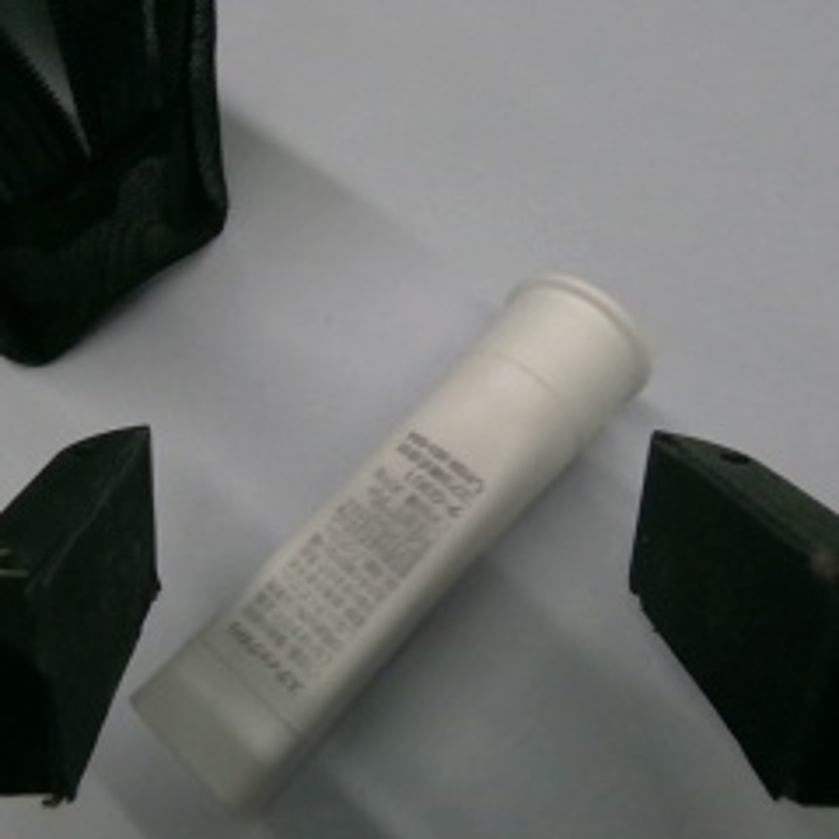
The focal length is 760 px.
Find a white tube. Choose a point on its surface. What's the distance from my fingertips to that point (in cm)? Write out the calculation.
Where the fingertips would meet: at (380, 463), depth ~ 11.2 cm
White tube: at (396, 557), depth ~ 10.0 cm
Forward = object depth - fingertip depth = 10.0 - 11.2 = -1.2 cm
Right of the fingertips ~ 0.1 cm
Down from the fingertips ~ 1.2 cm
Total distance = sqrt(forward**2 + right**2 + down**2) = sqrt((-1.2)**2 + 0.1**2 + 1.2**2) = 1.7 cm
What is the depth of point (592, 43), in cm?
18.8
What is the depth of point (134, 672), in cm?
11.4
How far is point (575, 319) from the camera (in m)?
0.115
